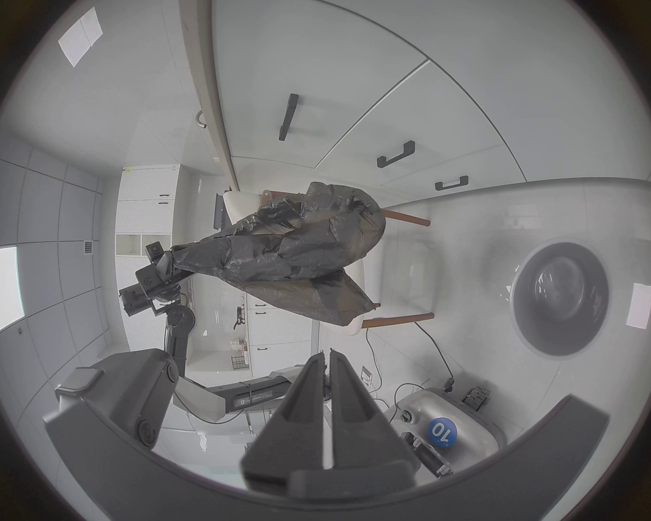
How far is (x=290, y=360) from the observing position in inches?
69.19

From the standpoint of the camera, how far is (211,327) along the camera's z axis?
181.1 centimetres

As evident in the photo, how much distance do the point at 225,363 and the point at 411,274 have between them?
84.25 inches

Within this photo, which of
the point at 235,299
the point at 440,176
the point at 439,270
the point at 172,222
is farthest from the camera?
the point at 235,299

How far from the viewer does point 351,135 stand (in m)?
0.288

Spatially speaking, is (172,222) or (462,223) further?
(172,222)

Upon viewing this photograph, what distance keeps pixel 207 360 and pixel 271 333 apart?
981 mm

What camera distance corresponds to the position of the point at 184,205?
1.582m

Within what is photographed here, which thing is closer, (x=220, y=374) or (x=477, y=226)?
(x=477, y=226)

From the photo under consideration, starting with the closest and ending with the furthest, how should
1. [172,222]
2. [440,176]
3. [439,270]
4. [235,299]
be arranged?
[440,176] → [439,270] → [172,222] → [235,299]

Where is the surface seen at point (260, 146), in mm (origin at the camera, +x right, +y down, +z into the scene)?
(-143, -249, 334)

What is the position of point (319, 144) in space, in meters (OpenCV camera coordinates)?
(-0.013, -0.240, 0.329)

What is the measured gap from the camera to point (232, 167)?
43.0cm

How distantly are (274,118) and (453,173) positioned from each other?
432mm

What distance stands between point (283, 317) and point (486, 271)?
5.312 feet

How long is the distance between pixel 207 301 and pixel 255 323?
2.397ft

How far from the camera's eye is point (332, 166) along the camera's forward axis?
0.428 meters

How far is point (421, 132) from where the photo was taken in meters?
0.241

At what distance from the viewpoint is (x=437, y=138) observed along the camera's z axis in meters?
0.245

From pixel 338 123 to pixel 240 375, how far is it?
227.3 centimetres

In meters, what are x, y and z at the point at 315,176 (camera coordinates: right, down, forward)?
(-0.029, -0.258, 0.514)

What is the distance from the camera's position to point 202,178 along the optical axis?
1.704m

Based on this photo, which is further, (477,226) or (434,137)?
(477,226)
